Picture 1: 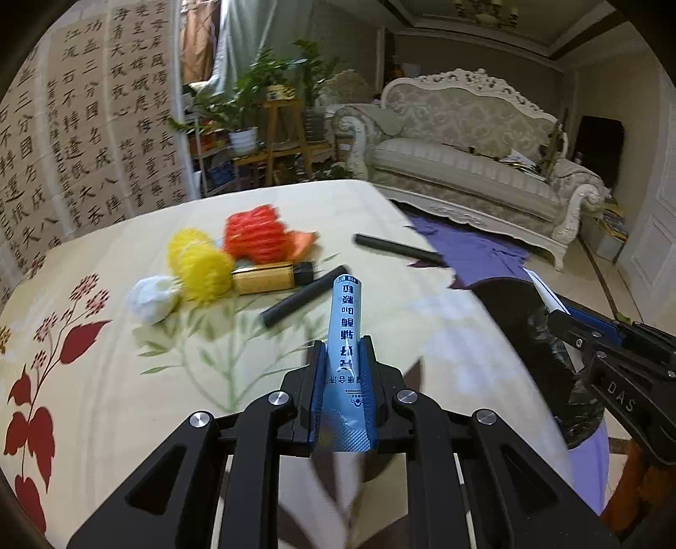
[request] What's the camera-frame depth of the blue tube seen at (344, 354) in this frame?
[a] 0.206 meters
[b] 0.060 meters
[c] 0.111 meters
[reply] c
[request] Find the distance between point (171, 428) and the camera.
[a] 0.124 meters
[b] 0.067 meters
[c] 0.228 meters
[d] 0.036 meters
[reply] a
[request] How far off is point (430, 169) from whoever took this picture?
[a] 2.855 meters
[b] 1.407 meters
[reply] b
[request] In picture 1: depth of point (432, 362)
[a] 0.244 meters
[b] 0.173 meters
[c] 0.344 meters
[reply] b
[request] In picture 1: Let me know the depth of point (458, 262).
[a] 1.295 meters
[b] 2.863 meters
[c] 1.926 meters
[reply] a
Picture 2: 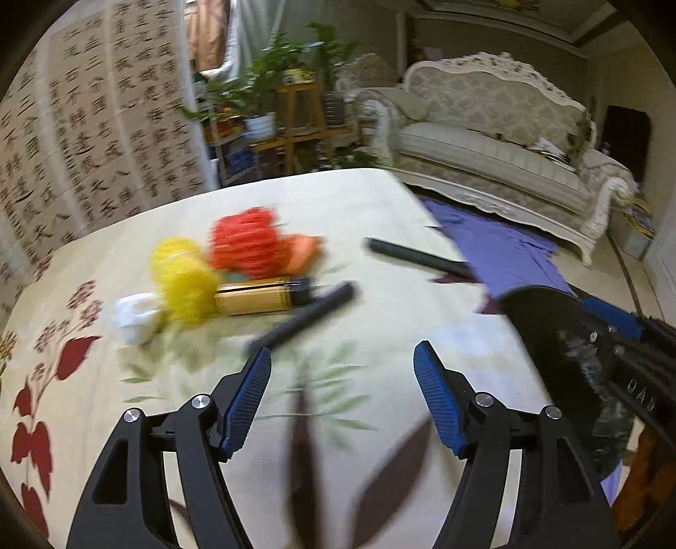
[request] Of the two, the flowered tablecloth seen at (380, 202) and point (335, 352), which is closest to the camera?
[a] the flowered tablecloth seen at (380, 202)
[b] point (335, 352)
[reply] b
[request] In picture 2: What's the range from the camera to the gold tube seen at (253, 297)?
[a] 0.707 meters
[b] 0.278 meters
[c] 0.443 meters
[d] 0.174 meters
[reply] d
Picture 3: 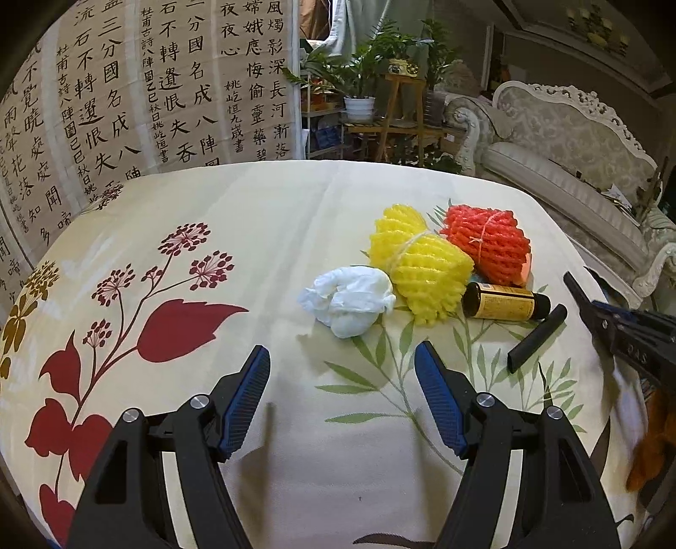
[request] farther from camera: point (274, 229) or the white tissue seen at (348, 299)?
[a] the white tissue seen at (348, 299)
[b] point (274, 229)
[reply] b
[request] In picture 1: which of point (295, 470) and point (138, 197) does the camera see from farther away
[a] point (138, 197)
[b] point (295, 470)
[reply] a
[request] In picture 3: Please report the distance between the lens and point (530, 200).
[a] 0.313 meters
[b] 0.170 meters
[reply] a
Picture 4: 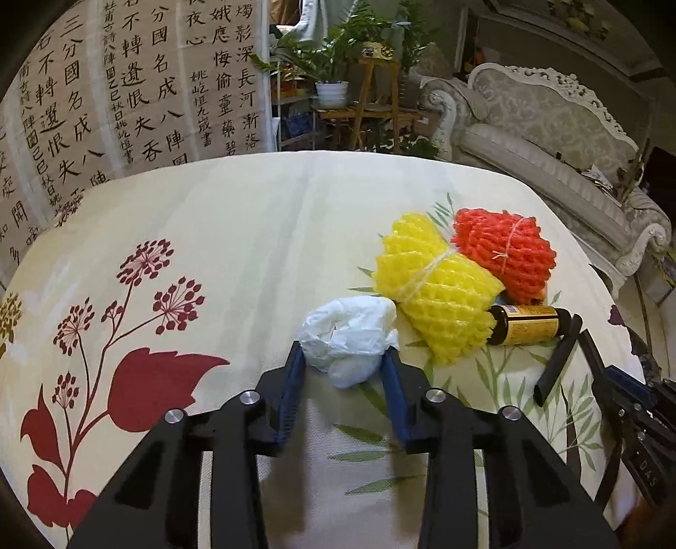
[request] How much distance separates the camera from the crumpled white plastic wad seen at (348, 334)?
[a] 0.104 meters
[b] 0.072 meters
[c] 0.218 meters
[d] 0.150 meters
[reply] a
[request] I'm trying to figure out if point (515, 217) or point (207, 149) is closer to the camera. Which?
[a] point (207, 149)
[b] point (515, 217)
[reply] b
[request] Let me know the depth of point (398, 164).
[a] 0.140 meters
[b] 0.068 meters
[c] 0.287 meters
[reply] c
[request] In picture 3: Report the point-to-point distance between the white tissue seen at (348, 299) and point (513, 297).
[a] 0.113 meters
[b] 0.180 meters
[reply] a
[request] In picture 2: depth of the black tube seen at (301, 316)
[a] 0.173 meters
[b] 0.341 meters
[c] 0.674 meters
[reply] a
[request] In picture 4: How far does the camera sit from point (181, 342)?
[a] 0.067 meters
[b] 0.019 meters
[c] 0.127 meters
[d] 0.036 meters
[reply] c
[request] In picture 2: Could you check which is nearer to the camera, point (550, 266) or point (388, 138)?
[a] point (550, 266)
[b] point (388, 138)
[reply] a
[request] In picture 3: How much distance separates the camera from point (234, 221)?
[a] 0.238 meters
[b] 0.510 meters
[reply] a
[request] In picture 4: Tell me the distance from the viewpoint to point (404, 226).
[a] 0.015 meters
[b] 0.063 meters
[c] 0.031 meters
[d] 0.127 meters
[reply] d
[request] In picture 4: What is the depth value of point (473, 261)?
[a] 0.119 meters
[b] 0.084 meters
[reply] a
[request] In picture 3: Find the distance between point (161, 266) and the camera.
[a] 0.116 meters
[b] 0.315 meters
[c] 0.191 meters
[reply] c
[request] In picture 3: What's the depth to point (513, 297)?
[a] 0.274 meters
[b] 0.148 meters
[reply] b
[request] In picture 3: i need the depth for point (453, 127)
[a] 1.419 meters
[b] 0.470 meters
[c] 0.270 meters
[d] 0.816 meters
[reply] a
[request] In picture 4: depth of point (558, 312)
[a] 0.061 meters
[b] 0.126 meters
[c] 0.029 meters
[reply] b
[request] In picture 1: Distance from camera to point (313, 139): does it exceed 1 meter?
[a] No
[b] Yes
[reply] b
